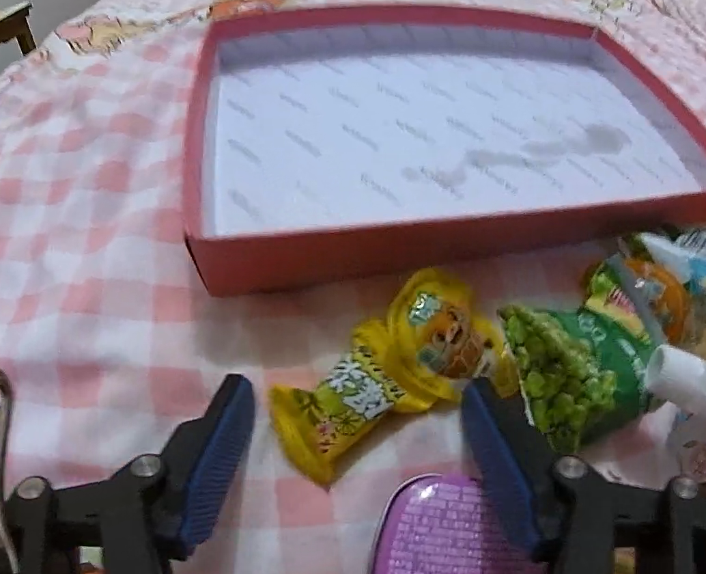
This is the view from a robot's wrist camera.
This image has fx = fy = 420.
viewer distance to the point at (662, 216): 14.4 cm
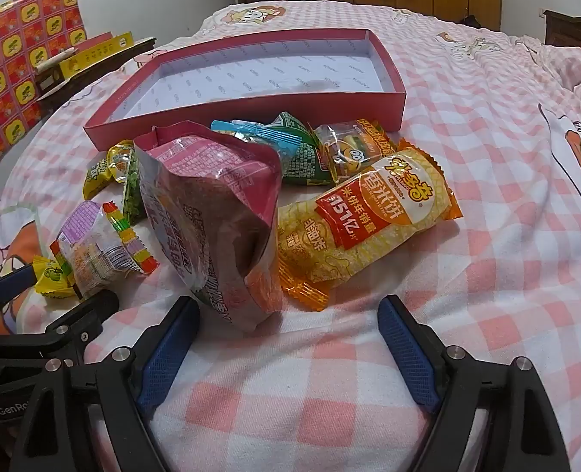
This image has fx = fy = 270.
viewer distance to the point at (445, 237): 11.8 cm
